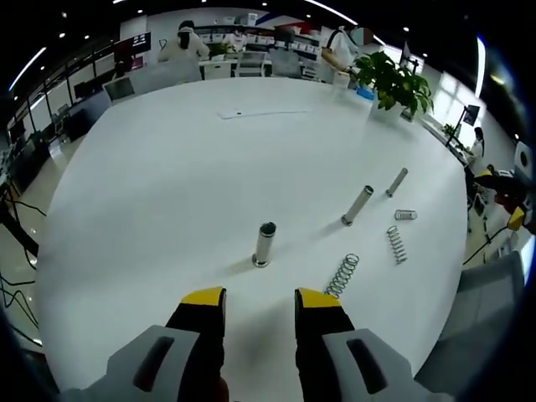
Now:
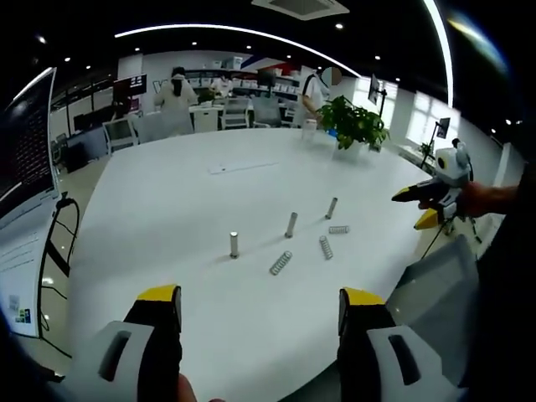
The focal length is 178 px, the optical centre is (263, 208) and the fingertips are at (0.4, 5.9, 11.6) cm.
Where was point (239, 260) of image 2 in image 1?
[270, 266]
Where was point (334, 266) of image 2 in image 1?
[407, 276]
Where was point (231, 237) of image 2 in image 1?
[262, 233]
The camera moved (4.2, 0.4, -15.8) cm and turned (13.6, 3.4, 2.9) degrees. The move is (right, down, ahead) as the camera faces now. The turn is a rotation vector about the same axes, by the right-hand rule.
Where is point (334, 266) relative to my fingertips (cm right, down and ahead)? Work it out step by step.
Same point in image 1: (407, 276)
Lens distortion: too large to triangulate
Depth ≈ 30.6 cm
Right of the camera ≈ 13.5 cm
Down from the camera ≈ 11.0 cm
From the fingertips = (right, down, depth) - fingertips = (13.5, 11.0, 30.6) - (0.4, 5.9, 11.6) = (13.1, 5.1, 19.0) cm
Between the fingers? no
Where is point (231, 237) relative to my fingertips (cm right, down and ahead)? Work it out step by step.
Same point in image 1: (262, 233)
Lens distortion: small
Corrected for the turn = (262, 233) rotated by (-13.6, -3.4, -2.9) degrees = (253, 279)
Parallax in y = 279 - 237 = 42 px
Pixels from centre = 279 - 208 = 71 px
Depth = (focal length * move down - pixels from centre * move ahead) / parallax = (178 * 0.4 - 71 * (-15.8)) / 42 = (71.2 - (-1121.8)) / 42 = 1193 / 42 = 28.4 cm
Right of the camera = (x - centre x) * depth / focal length = (231 - 263) * 28.4 / 178 = -5.1 cm
Down from the camera = (y - centre y) * depth / focal length = (237 - 208) * 28.4 / 178 = 4.6 cm
From the fingertips = (right, down, depth) - fingertips = (-5.1, 4.6, 28.4) - (0.4, 5.9, 11.6) = (-5.5, -1.3, 16.8) cm
Between the fingers? no
